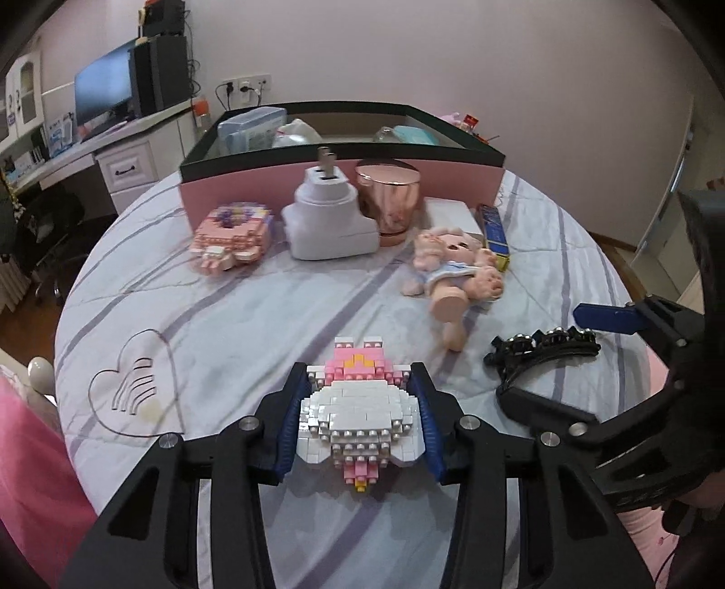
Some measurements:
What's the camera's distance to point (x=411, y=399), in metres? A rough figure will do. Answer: around 0.09 m
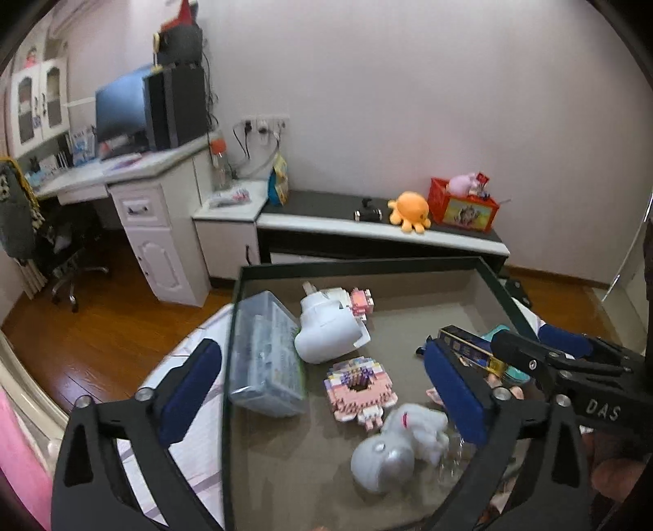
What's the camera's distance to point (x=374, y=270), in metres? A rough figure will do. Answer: around 0.26 m
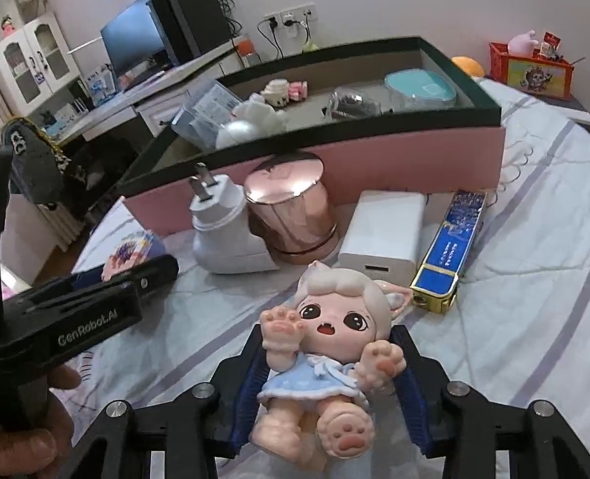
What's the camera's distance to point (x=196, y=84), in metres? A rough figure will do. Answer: around 1.03 m
